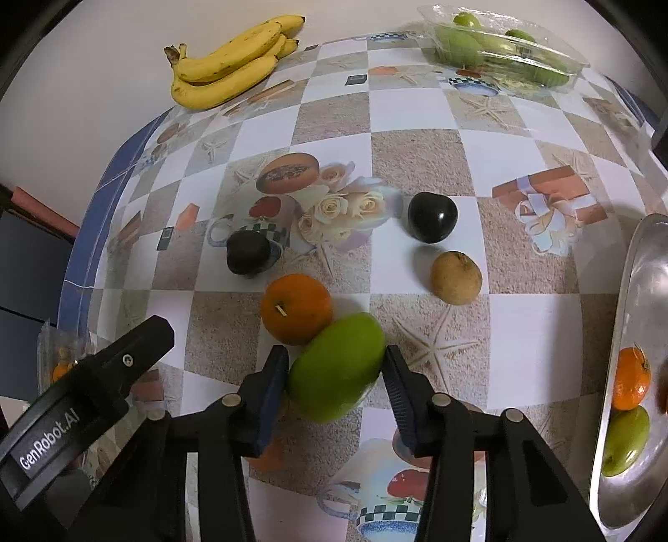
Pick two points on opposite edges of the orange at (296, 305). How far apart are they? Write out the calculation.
True size ≈ 3.6 cm
Opposite edges: (267, 331), (322, 284)
Size in pixels = √((322 − 267)² + (331 − 284)²) = 72 px
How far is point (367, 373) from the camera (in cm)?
10.4
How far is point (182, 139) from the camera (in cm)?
26.0
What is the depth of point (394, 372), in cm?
9.7
